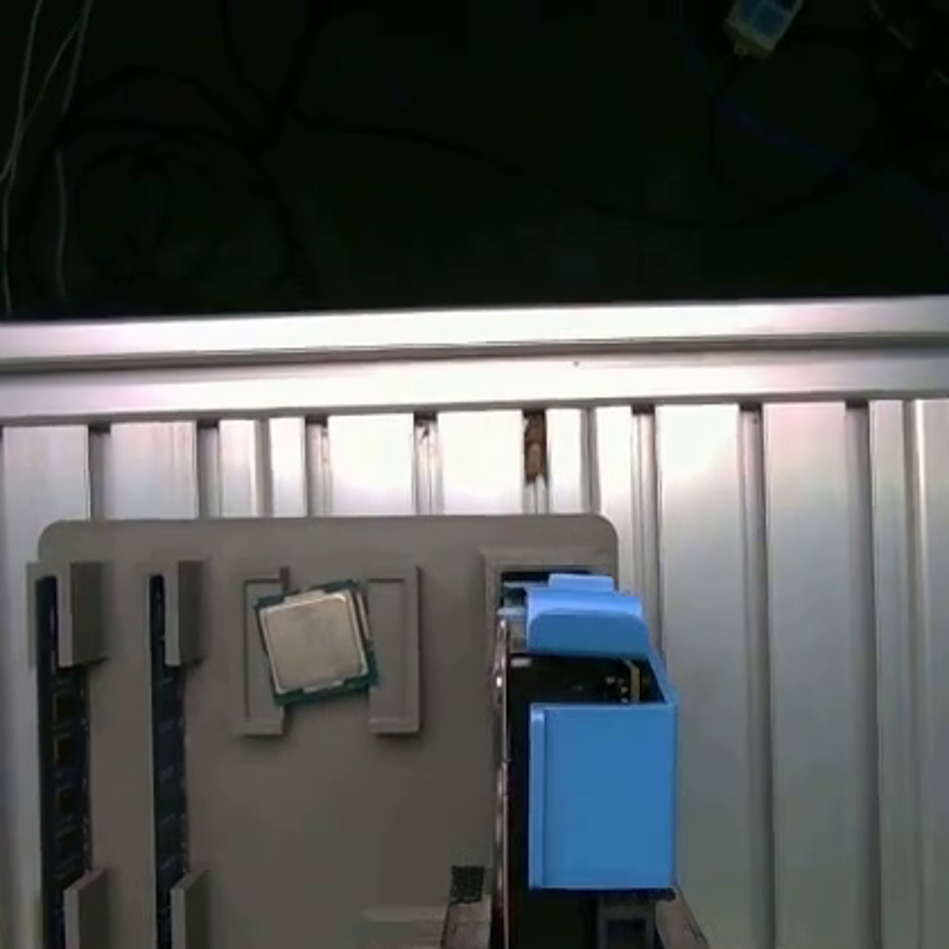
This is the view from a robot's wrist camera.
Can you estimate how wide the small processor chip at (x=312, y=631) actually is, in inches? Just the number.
1.4
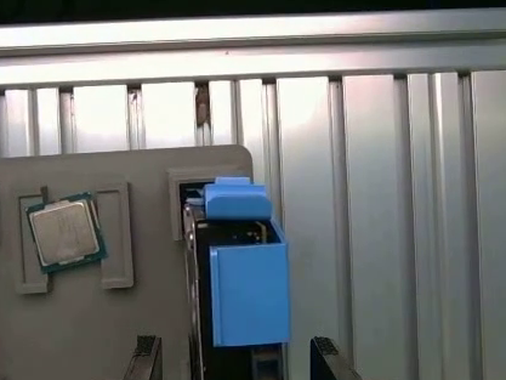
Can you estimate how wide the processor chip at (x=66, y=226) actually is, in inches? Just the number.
1.4
